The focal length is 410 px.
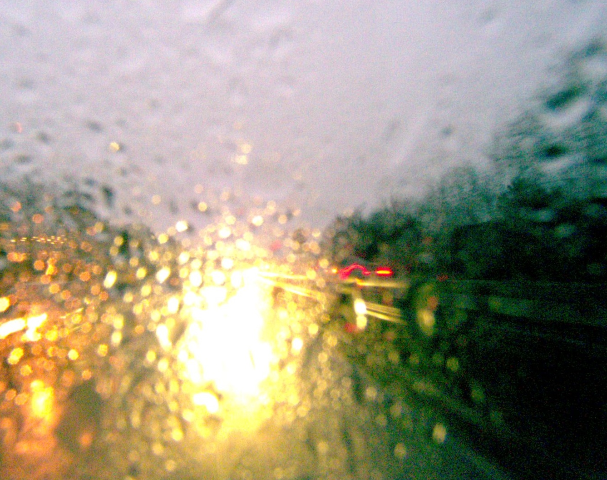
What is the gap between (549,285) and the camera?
91.4ft

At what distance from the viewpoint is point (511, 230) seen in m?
38.9

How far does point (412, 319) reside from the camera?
25.1 ft

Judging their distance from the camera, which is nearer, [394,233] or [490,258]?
[490,258]

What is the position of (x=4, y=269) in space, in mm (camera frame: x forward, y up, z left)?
(26903, -2065, 22110)

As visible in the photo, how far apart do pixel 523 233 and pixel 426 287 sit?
31409mm

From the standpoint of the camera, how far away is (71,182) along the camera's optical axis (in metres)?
39.9

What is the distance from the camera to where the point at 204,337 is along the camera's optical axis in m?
10.1

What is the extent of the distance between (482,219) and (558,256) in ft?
36.4

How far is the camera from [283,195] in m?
20.0

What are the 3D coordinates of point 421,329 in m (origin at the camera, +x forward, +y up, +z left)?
(7.49, -1.55, -1.92)

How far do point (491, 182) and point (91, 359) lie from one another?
1392 inches

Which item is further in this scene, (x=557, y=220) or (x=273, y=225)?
(x=557, y=220)

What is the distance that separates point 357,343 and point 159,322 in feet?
24.5

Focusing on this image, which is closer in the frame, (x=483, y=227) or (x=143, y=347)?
(x=143, y=347)

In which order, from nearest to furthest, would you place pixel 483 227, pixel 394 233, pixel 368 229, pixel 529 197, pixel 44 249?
pixel 44 249, pixel 529 197, pixel 483 227, pixel 394 233, pixel 368 229

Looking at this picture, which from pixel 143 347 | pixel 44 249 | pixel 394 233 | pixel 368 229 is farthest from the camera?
pixel 368 229

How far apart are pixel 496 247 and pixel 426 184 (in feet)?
40.0

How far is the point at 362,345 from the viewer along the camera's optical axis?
853 cm

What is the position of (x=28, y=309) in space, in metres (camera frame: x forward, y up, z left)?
(8.30, -1.55, 6.23)

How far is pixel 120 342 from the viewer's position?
30.5 ft

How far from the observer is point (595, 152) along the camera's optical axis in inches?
1141

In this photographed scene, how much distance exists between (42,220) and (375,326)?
34.5 m
